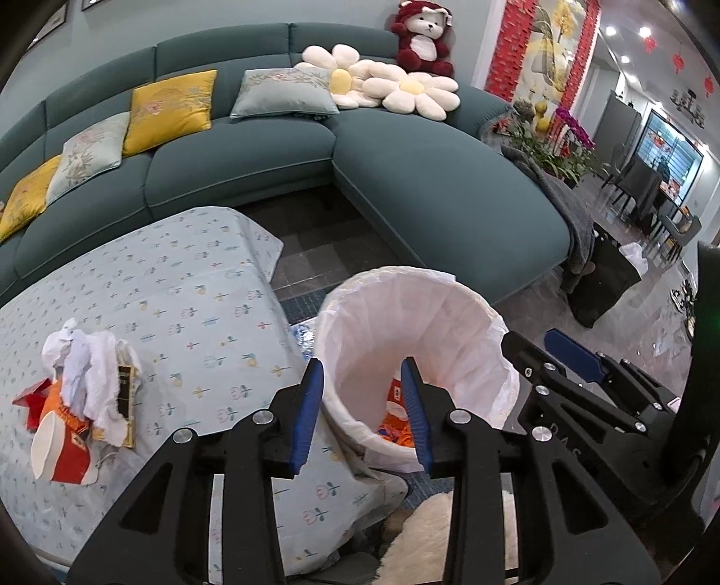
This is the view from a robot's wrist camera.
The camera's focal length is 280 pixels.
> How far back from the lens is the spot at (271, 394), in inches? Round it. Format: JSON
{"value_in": 10}
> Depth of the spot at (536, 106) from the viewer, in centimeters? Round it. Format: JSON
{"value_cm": 154}
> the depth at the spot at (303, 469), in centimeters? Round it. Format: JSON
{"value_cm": 22}
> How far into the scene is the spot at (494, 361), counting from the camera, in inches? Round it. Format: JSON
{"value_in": 12}
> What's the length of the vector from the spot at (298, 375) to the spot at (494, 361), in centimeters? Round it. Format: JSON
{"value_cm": 24}
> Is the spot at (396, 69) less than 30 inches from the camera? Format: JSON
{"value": false}
